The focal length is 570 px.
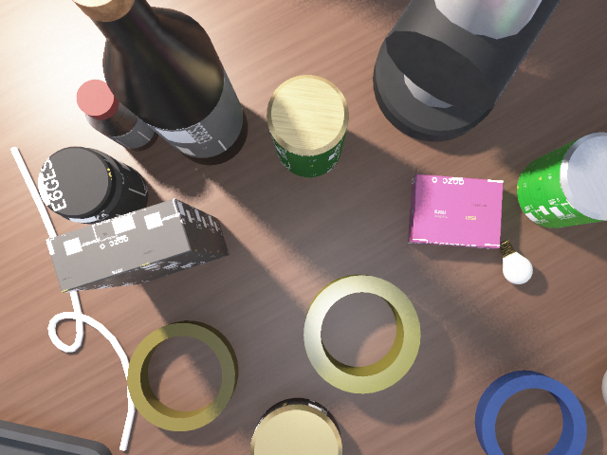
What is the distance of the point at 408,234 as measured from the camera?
1.850 feet

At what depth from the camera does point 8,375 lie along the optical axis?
0.56m

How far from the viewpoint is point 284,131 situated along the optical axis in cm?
44.9

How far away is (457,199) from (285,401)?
0.837 feet

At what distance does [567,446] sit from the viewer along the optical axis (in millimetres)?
528

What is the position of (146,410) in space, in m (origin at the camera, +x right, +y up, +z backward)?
(-0.145, -0.171, -0.535)

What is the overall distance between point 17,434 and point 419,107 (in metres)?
0.48

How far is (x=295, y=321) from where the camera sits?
0.56 meters

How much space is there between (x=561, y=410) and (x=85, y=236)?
466 millimetres

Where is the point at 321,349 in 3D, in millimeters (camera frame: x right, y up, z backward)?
(16, -110, -511)

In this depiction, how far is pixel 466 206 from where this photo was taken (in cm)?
53.6

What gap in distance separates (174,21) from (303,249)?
0.885 feet

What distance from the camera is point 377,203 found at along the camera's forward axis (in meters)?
0.57

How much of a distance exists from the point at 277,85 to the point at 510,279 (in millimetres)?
301

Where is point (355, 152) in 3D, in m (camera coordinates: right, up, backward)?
(0.052, 0.076, -0.570)

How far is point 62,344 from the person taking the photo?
1.834 ft

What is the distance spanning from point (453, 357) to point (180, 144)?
330 millimetres

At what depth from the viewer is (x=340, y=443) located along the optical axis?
0.52m
